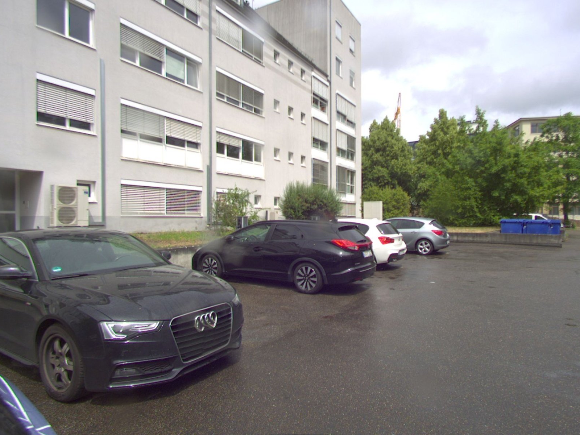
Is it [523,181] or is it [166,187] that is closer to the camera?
[166,187]

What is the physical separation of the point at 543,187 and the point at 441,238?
56.5 ft

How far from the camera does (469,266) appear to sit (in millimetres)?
11409

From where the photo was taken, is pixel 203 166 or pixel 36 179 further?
pixel 203 166

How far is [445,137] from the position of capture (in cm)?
4120

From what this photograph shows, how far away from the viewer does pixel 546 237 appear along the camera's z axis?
1611cm

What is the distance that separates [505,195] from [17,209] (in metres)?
27.2

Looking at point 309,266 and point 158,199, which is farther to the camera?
point 158,199

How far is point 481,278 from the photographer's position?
885cm

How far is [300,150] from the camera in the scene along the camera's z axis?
84.8ft

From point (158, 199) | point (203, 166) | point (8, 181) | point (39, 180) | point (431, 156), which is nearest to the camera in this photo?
point (39, 180)

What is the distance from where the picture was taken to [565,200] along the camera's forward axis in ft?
146

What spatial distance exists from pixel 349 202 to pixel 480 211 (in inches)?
449

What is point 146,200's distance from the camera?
15.2 m

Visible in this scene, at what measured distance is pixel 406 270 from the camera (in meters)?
10.3

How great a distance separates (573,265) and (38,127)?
1745 centimetres

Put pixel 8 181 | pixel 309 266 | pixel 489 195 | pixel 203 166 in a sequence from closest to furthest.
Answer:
1. pixel 309 266
2. pixel 8 181
3. pixel 203 166
4. pixel 489 195

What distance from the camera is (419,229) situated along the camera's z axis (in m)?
14.3

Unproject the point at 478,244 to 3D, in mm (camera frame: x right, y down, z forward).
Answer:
(9466, 1318, 17909)

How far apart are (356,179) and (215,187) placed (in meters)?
19.3

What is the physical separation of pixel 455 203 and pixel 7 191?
25396 mm

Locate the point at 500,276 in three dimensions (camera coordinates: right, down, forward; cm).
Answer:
(542, 148, 915)

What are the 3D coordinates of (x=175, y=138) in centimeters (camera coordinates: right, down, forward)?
(-515, -347, 1655)
